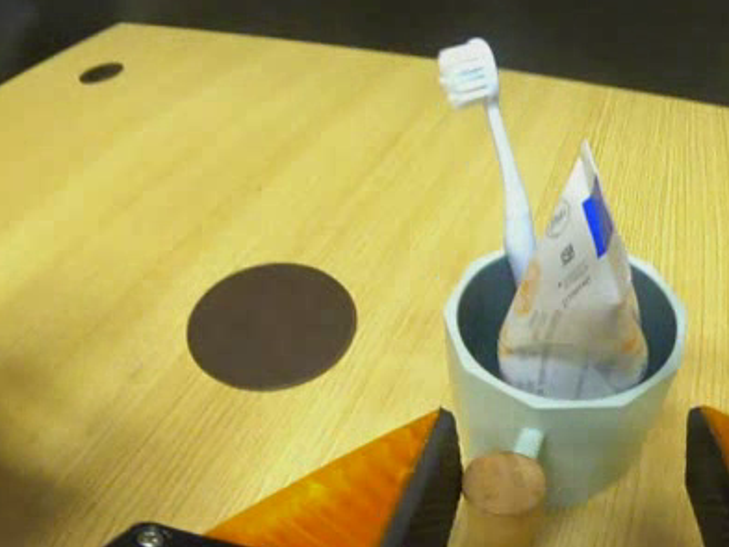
Which one is farther, camera-wise: the spot at pixel (429, 306) or the spot at pixel (672, 156)? Use a full sentence.

When the spot at pixel (429, 306) and the spot at pixel (672, 156) are compared by camera distance, the farther is the spot at pixel (672, 156).

Give me the depth of the spot at pixel (230, 321). (Unit: mm) Use a full sentence.

From the viewpoint of this photo, the spot at pixel (230, 321) is 303 mm away.

Depth of the spot at pixel (514, 486) from the viewer in mm? Tell me briefly.

The spot at pixel (514, 486) sits 135 mm from the camera.

Tell which is farther away: the spot at pixel (559, 453) or the spot at pixel (130, 47). Use a full sentence.

Between the spot at pixel (559, 453) and the spot at pixel (130, 47), the object deeper in the scene is the spot at pixel (130, 47).

